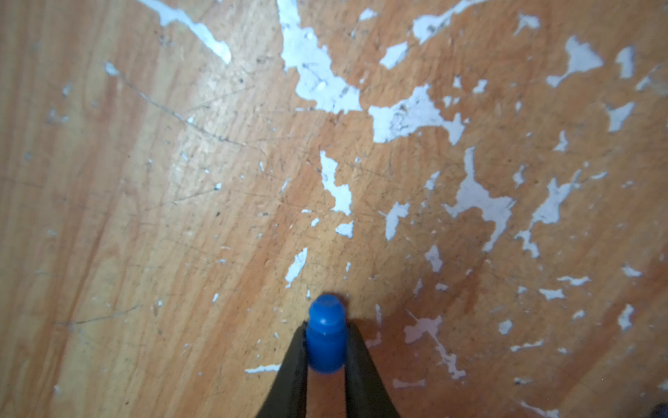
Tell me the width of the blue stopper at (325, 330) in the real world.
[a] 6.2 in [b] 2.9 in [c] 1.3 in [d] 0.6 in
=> [d] 0.6 in
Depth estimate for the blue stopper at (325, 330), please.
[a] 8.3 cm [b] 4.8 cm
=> [a] 8.3 cm
